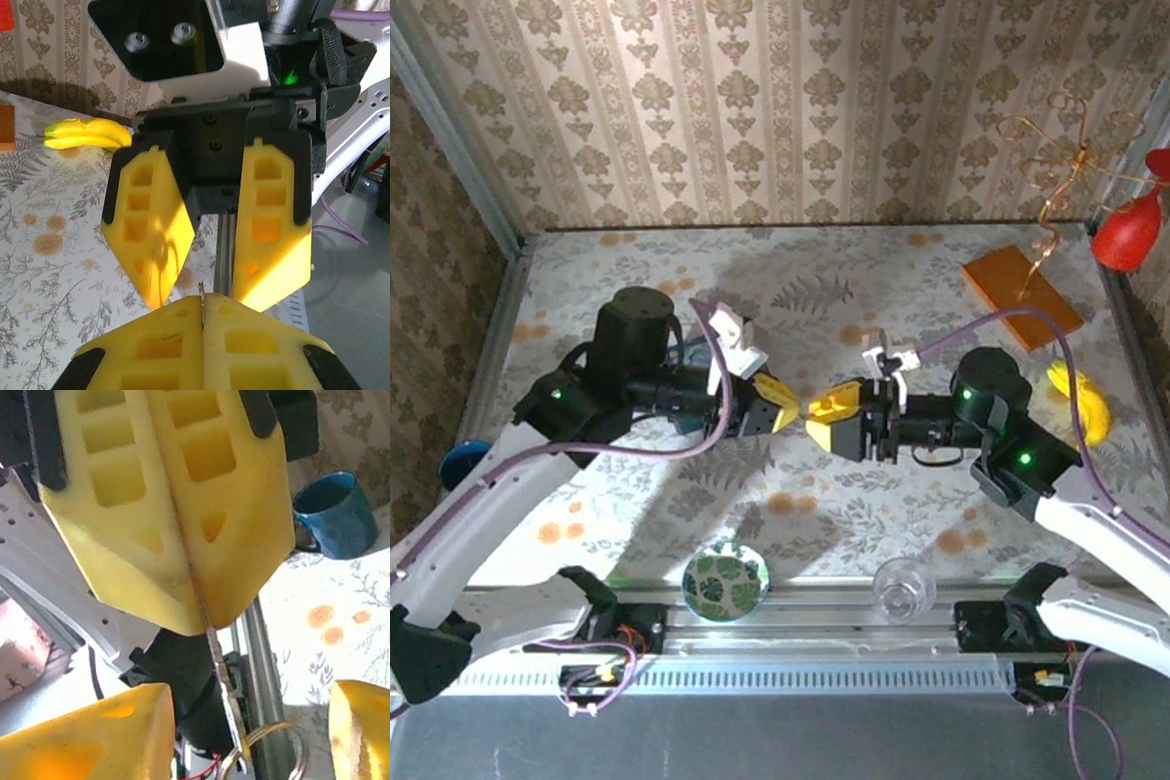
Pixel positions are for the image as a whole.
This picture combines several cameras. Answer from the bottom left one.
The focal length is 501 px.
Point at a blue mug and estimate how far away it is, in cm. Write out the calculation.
Pixel: (338, 517)
Endpoints: (331, 474), (339, 559)
Size in pixels = sqrt((339 - 331)^2 + (559 - 474)^2) = 85 px
Actual size: about 11.3 cm
Depth = focal length * actual size / size in pixels = 501 * 11.3 / 85 = 66.6 cm
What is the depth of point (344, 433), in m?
0.734
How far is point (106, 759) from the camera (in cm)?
6.6
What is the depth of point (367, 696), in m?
0.081
